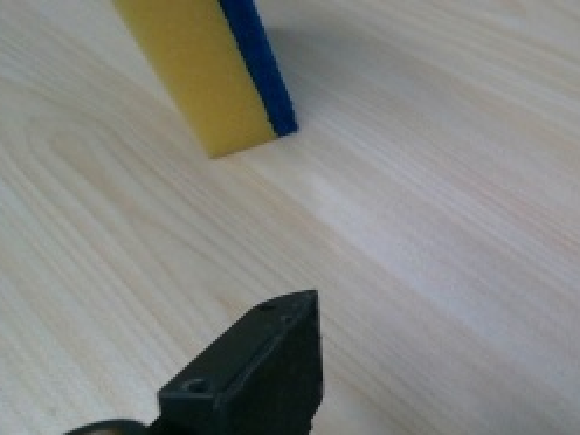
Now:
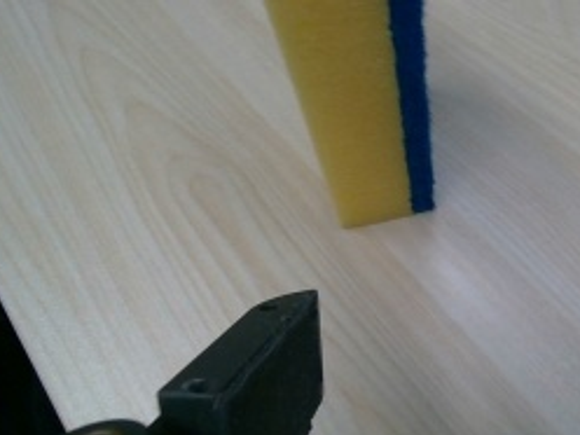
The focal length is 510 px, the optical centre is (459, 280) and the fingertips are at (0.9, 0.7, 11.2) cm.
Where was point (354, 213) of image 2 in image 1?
[218, 144]
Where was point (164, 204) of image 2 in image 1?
[27, 163]
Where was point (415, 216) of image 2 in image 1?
[280, 139]
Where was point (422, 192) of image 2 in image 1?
[281, 115]
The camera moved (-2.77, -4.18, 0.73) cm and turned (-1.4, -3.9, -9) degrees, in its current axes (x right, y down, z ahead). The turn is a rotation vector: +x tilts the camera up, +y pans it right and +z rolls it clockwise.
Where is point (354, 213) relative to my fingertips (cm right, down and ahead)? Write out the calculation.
Same point in image 1: (218, 144)
Lens distortion: small
Corrected for the turn = (218, 144) rotated by (1.4, 3.9, 9) degrees = (282, 102)
Disparity in y = 102 - 213 = -111 px
Pixels from centre = 102 - 280 = -178 px
Depth = (focal length * move down - pixels from centre * move ahead) / disparity = (510 * (-4.18) - (-178) * 0.73) / (-111) = (-2131.8 - (-129.94)) / (-111) = -2001.86 / (-111) = 18.0 cm
Right of the camera = (x - centre x) * depth / focal length = (354 - 459) * 18.0 / 510 = -3.7 cm
Down from the camera = (y - centre y) * depth / focal length = (213 - 280) * 18.0 / 510 = -2.4 cm
Offset = (right, down, depth) - fingertips = (-3.7, -2.4, 18.0) - (0.9, 0.7, 11.2) = (-4.6, -3.1, 6.8) cm
Is that point where the fingertips would close? no
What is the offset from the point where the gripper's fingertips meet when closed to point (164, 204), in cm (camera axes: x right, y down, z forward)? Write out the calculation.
Same point in image 1: (27, 163)
Lens distortion: small
Corrected for the turn = (27, 163) rotated by (1.4, 3.9, 9) degrees = (103, 95)
Disparity in y = 95 - 204 = -109 px
Pixels from centre = 95 - 280 = -185 px
Depth = (focal length * move down - pixels from centre * move ahead) / disparity = (510 * (-4.18) - (-185) * 0.73) / (-109) = (-2131.8 - (-135.05)) / (-109) = -1996.75 / (-109) = 18.3 cm
Right of the camera = (x - centre x) * depth / focal length = (164 - 459) * 18.3 / 510 = -10.6 cm
Down from the camera = (y - centre y) * depth / focal length = (204 - 280) * 18.3 / 510 = -2.7 cm
Offset = (right, down, depth) - fingertips = (-10.6, -2.7, 18.3) - (0.9, 0.7, 11.2) = (-11.5, -3.4, 7.1) cm
Is that point where the fingertips would close? no
